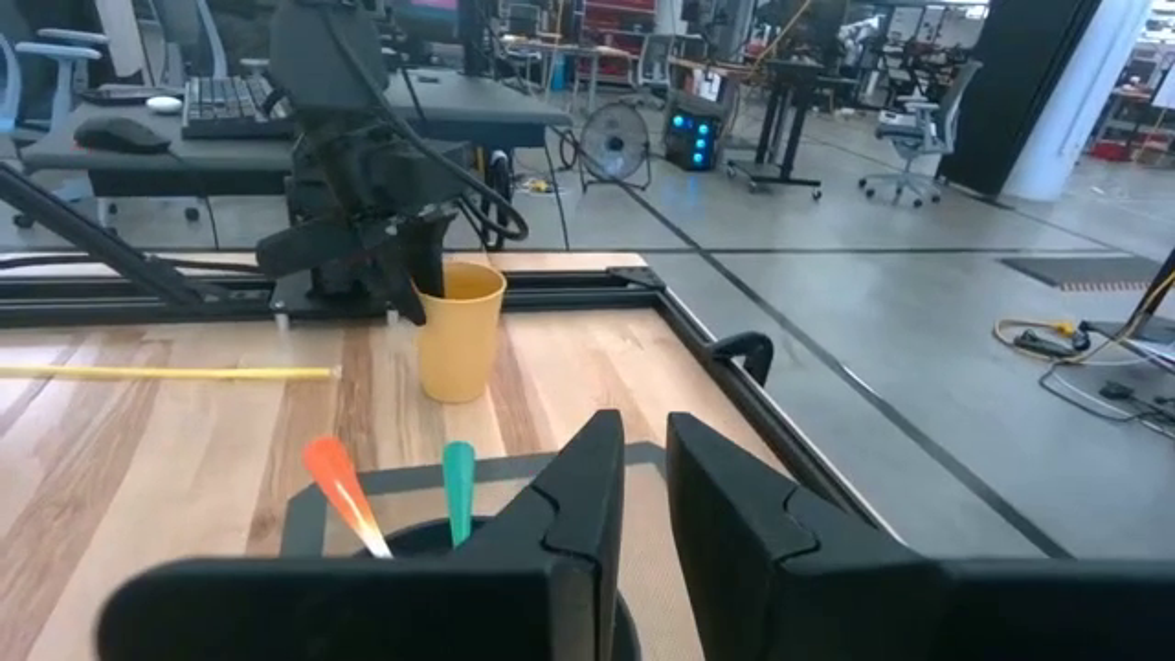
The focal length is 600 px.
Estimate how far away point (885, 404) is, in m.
2.201
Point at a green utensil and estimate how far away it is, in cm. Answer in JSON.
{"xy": [459, 461], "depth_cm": 31.2}
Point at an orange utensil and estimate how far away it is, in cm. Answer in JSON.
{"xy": [324, 456], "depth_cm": 29.4}
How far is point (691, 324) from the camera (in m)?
0.669
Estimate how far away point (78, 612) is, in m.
0.315
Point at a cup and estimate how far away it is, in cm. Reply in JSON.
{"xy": [459, 333], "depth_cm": 48.0}
